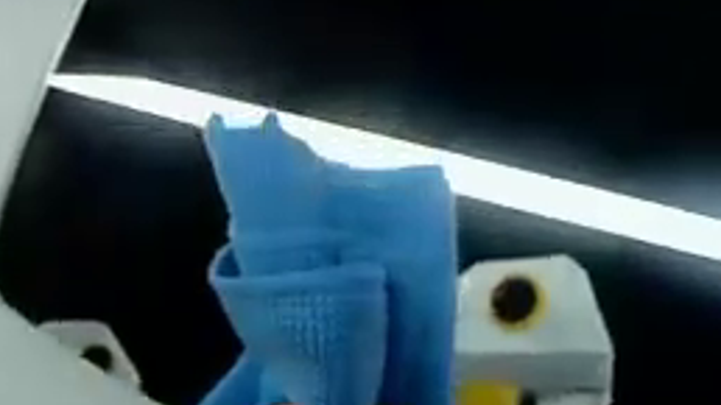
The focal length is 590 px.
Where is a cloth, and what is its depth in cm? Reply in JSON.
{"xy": [333, 266], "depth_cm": 10.0}
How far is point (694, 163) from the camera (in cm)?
12.0
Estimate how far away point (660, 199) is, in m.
0.12
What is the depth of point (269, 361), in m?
0.10
